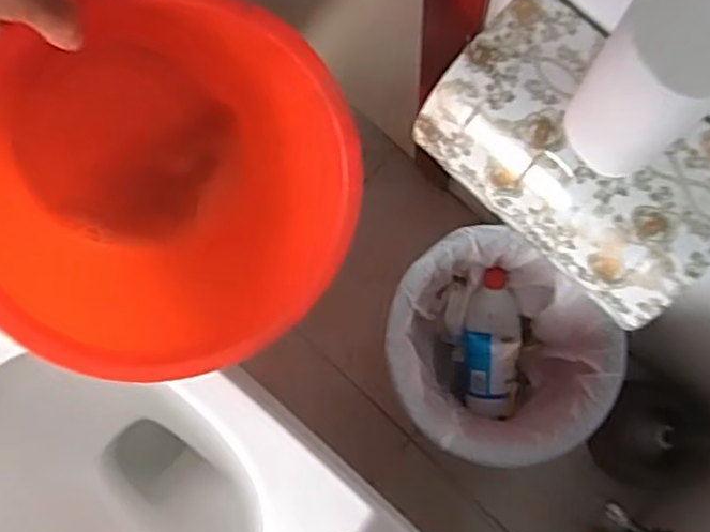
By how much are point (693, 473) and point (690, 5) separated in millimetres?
845

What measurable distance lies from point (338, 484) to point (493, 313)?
0.368 meters

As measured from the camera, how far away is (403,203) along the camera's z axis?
1.108 meters

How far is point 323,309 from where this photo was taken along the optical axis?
3.591 ft

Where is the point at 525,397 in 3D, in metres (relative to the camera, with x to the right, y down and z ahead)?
(0.232, 0.179, 1.005)

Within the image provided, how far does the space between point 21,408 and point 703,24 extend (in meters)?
0.828

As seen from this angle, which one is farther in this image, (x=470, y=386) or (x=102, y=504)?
(x=470, y=386)

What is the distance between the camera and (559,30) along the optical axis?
1.523ft

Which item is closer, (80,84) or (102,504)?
(80,84)

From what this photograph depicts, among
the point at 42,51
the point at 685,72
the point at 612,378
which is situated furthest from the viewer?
the point at 612,378

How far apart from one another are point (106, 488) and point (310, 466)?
1.095 ft

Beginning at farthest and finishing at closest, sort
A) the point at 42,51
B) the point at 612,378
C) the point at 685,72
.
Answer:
the point at 612,378 > the point at 42,51 > the point at 685,72

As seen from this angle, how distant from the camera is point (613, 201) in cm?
45.1

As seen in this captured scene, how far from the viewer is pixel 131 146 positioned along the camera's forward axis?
26.18 inches

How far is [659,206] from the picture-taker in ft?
1.459

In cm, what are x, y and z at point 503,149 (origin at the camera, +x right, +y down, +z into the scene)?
(9.6, -7.5, 47.2)

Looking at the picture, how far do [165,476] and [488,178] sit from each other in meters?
0.632

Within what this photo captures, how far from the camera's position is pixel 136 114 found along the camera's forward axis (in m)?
0.663

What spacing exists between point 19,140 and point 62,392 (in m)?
0.345

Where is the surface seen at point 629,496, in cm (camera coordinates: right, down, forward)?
(37.7, 31.6, 101.4)

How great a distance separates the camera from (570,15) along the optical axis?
466 millimetres

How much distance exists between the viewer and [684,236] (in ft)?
1.441

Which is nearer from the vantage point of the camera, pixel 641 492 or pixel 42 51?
pixel 42 51
